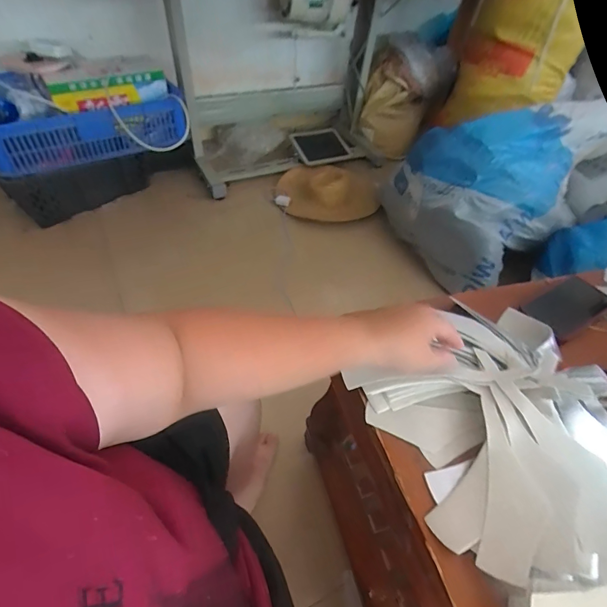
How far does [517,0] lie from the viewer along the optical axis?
118.6cm

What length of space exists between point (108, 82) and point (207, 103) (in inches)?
18.75

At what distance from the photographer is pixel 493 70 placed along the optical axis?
131.1cm

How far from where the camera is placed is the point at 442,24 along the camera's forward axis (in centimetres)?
168.8

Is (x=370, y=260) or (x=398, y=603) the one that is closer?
(x=398, y=603)

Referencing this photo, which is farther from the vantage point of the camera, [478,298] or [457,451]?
[478,298]

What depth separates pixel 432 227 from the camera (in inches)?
47.29

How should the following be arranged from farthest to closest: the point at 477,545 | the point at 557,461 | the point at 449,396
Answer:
1. the point at 449,396
2. the point at 557,461
3. the point at 477,545

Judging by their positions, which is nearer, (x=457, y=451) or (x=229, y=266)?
(x=457, y=451)

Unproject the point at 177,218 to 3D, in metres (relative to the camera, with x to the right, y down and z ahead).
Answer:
(-0.485, -0.329, 1.429)

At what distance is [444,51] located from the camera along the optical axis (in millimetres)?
1638

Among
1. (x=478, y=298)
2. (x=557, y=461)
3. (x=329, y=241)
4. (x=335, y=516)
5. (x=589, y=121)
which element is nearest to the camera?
(x=557, y=461)

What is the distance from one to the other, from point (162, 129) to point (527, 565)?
1394mm

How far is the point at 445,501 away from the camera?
376 mm

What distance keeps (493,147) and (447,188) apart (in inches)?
5.96

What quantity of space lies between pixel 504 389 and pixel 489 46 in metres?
1.378

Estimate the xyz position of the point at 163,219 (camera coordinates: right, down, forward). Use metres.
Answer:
(-0.535, -0.320, 1.412)

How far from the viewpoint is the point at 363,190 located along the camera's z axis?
1.473m

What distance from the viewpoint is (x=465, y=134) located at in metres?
1.108

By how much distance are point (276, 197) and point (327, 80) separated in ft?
2.640

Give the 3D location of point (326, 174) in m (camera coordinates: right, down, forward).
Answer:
(0.097, -0.535, 1.536)

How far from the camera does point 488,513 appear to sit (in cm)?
36.1

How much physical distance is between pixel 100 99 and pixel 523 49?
1384 mm
